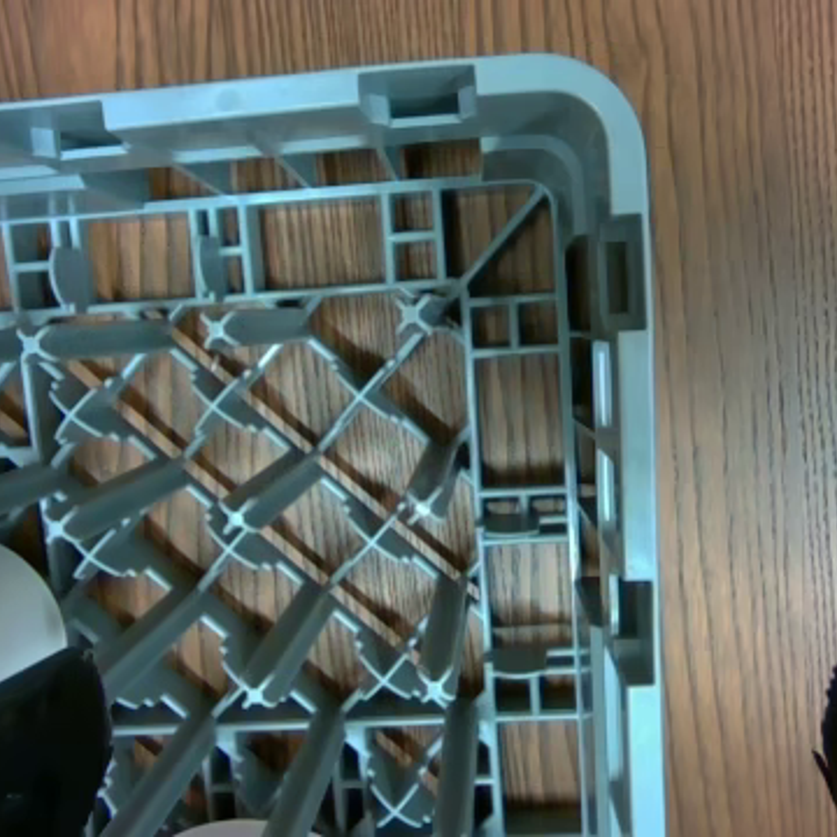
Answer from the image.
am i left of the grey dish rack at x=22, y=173 No
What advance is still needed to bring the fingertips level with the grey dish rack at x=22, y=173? 16.8 centimeters
